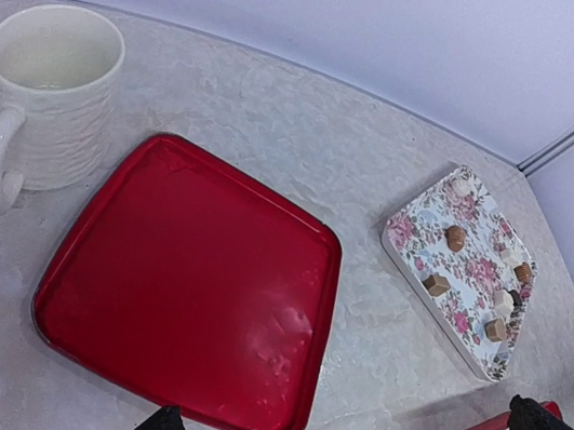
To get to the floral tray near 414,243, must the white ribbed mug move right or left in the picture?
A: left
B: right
B

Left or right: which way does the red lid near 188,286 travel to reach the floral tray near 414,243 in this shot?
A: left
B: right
B

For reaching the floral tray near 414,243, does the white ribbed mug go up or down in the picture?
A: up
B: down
B

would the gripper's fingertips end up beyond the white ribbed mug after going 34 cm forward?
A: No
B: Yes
B

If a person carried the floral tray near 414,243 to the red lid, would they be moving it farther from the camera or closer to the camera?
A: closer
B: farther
A

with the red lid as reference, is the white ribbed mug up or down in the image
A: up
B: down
A

